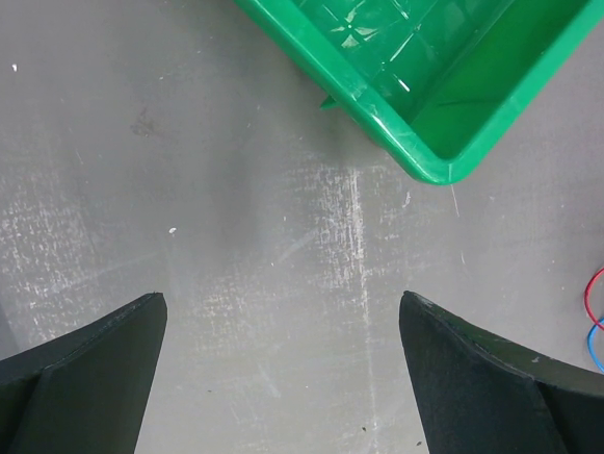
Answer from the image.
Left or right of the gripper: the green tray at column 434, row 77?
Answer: right
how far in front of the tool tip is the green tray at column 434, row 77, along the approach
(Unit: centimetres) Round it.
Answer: 14 centimetres
